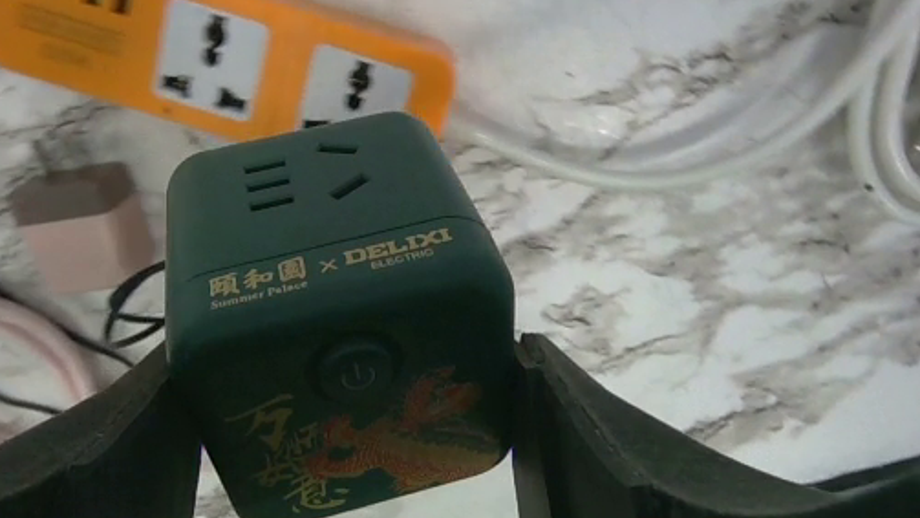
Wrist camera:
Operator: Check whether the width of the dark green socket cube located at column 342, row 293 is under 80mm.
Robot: yes
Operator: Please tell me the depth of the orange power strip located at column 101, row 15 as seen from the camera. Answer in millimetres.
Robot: It's 235mm away.
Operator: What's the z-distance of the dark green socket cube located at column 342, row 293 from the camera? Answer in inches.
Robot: Roughly 4.3in.
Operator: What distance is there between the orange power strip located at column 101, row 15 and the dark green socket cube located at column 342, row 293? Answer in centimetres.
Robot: Around 17.6cm, point to point.
